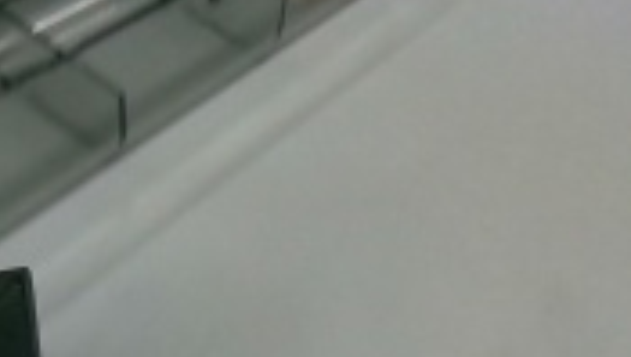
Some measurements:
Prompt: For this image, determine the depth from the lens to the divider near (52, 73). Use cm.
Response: 16.3

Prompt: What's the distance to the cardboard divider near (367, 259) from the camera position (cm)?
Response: No cardboard divider in this image

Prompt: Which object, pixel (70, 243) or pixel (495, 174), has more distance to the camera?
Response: pixel (495, 174)

